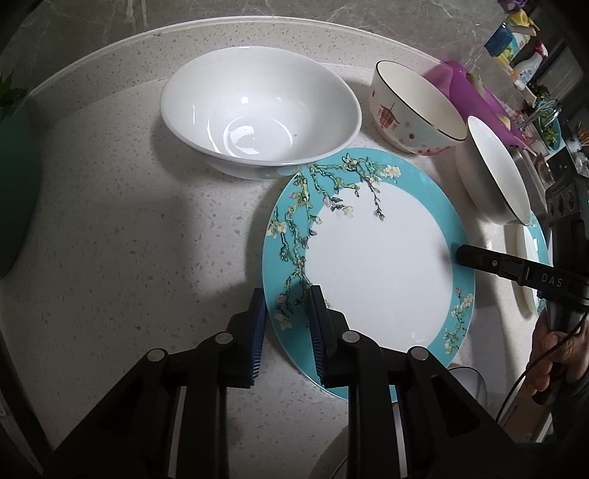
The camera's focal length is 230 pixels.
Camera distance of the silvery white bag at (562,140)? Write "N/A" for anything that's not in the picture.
N/A
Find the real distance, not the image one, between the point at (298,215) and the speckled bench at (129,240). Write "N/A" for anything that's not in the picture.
About 11.6 cm.
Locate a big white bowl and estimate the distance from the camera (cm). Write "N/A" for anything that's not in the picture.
(258,111), 17.4 cm
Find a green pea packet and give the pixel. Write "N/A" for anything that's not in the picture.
N/A
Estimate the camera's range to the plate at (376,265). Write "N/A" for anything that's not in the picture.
About 15.1 cm.
